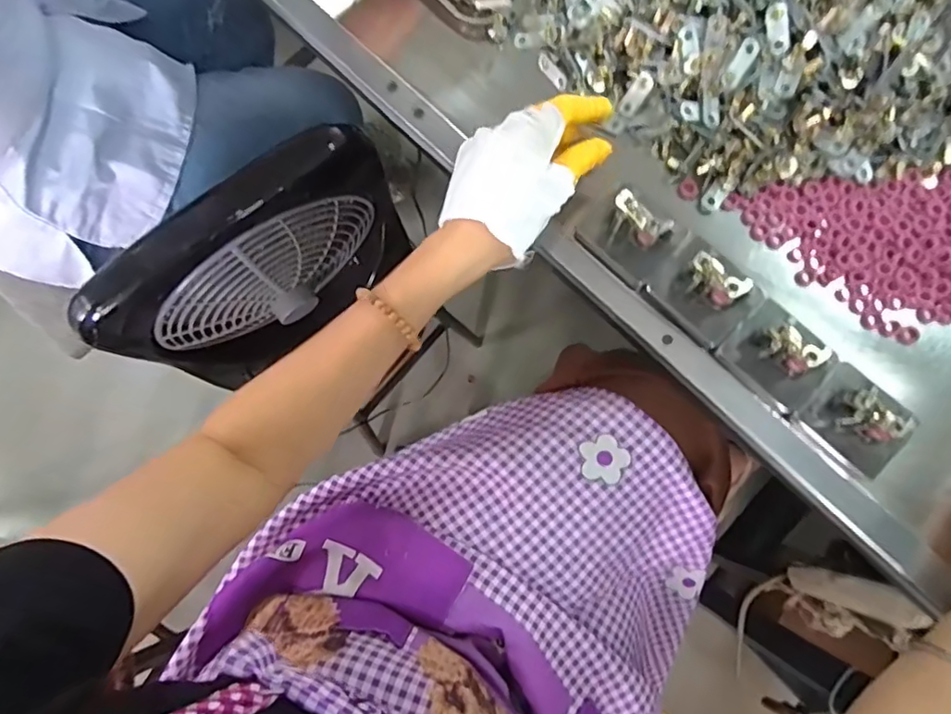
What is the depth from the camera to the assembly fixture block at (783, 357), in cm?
38.6
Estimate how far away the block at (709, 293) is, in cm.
39.6
